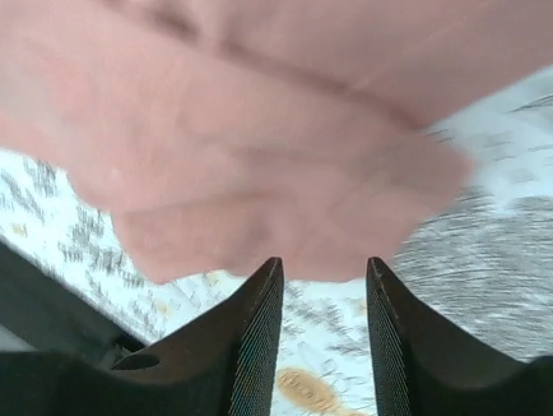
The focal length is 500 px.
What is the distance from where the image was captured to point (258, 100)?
0.161 metres

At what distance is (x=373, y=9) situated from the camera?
144 millimetres

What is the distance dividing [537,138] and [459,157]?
2.5cm

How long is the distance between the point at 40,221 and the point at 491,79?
25.3cm

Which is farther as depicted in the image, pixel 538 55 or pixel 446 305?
pixel 446 305

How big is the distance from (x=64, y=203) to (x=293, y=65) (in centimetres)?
17.3

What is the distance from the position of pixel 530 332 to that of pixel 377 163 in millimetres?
96

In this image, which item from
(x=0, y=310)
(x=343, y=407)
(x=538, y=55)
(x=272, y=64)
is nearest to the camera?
(x=538, y=55)

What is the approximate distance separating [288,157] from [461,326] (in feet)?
0.345

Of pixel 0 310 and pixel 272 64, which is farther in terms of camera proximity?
pixel 0 310

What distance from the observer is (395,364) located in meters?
0.079

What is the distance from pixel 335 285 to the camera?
0.224m

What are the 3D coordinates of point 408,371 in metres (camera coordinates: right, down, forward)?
(0.019, 0.023, 0.069)

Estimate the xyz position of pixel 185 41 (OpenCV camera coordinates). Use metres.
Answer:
(-0.027, -0.051, 0.155)

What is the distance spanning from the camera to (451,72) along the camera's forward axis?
5.76 inches

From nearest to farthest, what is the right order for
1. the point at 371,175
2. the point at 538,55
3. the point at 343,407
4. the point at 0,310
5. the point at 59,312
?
the point at 538,55
the point at 371,175
the point at 343,407
the point at 59,312
the point at 0,310

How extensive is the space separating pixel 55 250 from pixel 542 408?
0.314 meters

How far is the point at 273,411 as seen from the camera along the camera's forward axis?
0.316 m

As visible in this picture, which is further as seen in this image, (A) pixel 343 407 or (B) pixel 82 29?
(A) pixel 343 407

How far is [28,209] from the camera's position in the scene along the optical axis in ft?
0.963

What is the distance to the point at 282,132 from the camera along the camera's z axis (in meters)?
0.167

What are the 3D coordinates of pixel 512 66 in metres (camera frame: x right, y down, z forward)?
(0.068, -0.041, 0.138)

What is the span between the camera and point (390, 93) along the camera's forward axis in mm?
158
